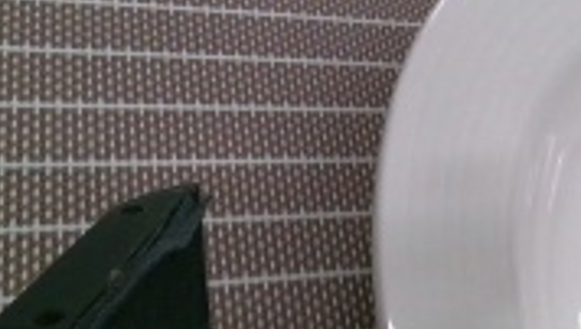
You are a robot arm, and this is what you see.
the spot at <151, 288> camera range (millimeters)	80
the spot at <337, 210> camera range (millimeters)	150
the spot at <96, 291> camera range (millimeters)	73
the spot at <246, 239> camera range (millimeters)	142
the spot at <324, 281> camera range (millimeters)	142
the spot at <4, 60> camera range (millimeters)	148
